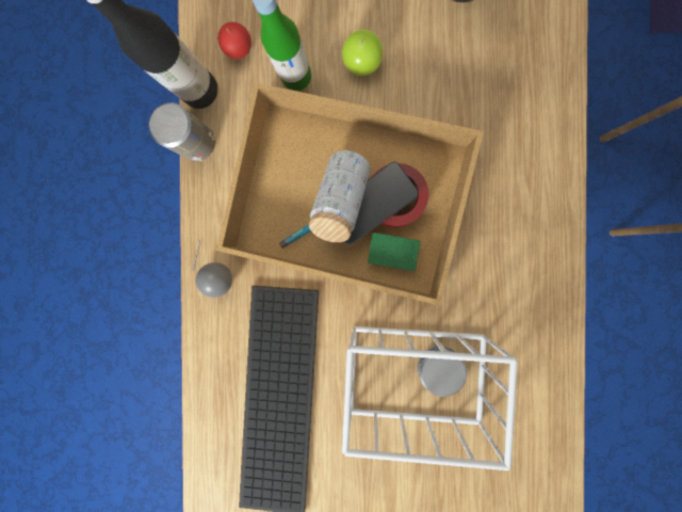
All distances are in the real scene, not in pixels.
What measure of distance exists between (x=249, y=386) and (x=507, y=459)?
45.6 cm

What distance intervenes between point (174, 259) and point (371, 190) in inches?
50.67

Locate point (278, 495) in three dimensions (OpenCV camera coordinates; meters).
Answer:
(-0.120, 0.459, 0.728)

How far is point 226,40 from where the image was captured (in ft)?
2.241

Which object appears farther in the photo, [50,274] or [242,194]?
[50,274]

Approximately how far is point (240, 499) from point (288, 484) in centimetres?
10.2

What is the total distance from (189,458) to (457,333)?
1.915 feet

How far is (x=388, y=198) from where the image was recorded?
0.657m

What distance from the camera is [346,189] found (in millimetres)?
615

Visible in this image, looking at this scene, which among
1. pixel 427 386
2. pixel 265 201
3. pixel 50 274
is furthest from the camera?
pixel 50 274

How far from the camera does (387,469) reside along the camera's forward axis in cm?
72.9

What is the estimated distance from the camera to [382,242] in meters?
0.682

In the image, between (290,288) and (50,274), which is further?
(50,274)

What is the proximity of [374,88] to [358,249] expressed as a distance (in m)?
0.306

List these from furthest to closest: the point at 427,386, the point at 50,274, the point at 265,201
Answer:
the point at 50,274 > the point at 265,201 > the point at 427,386

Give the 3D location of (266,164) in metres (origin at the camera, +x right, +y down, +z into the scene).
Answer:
(-0.143, -0.176, 0.733)

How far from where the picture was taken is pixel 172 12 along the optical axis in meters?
1.654

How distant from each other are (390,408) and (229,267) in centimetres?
41.3

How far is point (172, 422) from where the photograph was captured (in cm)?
168.4

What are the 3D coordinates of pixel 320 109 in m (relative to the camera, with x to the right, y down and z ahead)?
(-0.038, -0.267, 0.691)

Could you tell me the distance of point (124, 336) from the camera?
1.694 meters

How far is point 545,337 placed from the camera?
0.703 meters

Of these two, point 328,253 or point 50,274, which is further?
point 50,274
